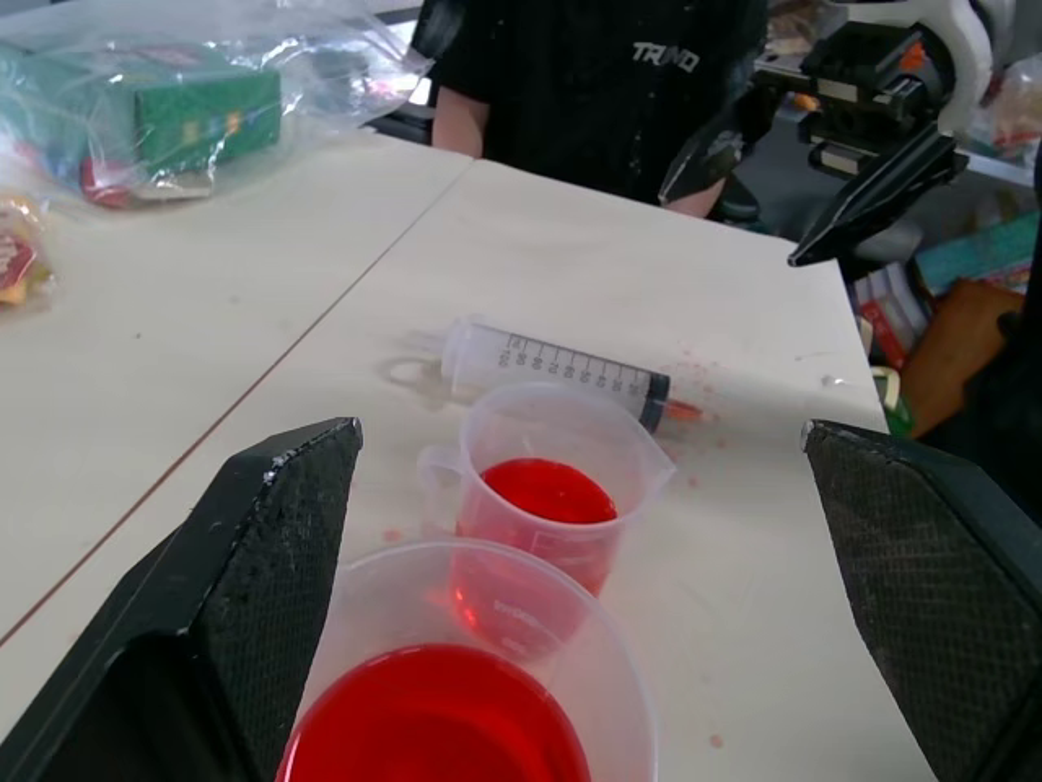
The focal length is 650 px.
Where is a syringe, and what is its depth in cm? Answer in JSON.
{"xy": [482, 357], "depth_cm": 37.4}
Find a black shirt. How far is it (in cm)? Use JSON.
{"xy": [598, 88], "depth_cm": 87.2}
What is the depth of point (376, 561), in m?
0.179
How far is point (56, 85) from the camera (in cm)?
44.8
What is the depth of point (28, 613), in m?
0.243
